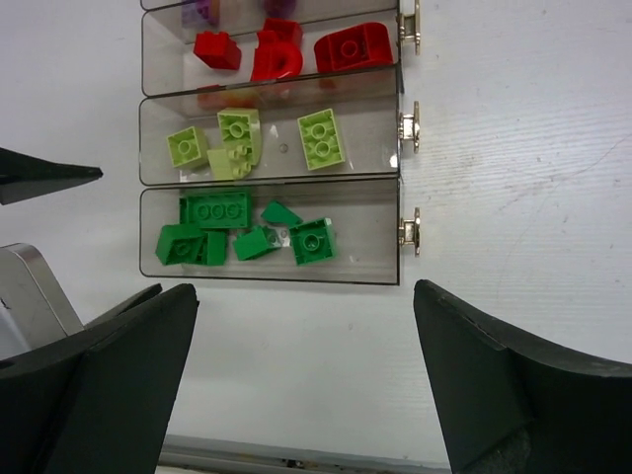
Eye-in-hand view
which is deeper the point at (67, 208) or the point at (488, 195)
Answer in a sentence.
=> For the point at (67, 208) versus the point at (488, 195), the deeper object is the point at (67, 208).
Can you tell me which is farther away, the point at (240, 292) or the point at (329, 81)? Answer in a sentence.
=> Checking the point at (240, 292) against the point at (329, 81), the farther from the camera turns out to be the point at (240, 292).
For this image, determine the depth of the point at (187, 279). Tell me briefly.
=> The scene depth at the point at (187, 279) is 398 millimeters.
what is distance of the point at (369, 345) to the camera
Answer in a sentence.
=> The distance from the camera to the point at (369, 345) is 347 millimeters.
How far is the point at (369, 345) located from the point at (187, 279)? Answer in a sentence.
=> distance from the point at (369, 345) to the point at (187, 279) is roughly 194 millimeters
